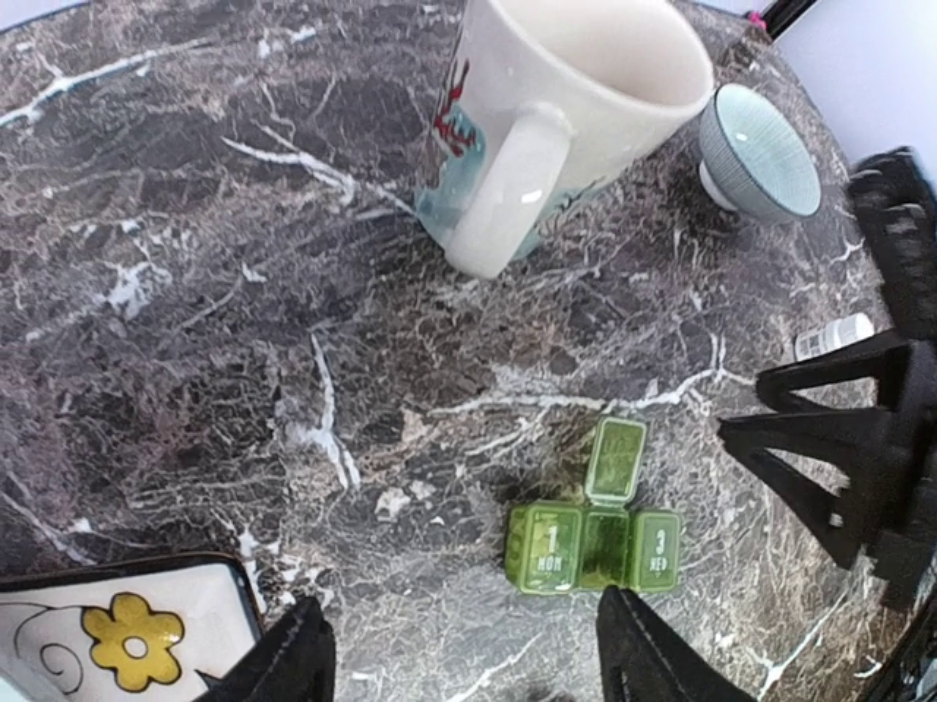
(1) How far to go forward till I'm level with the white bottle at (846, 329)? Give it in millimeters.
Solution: The white bottle at (846, 329): 195 mm.
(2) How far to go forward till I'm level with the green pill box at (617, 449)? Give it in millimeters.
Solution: The green pill box at (617, 449): 126 mm.
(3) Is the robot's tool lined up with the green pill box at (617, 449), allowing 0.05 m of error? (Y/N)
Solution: N
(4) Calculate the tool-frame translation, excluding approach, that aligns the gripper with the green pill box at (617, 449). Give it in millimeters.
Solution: You'd move 72 mm to the right and 46 mm down.
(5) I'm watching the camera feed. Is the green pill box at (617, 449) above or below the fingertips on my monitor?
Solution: The green pill box at (617, 449) appears above the fingertips in the shot.
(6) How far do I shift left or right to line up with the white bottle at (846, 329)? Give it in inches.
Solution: Maybe 10.4 in to the right.
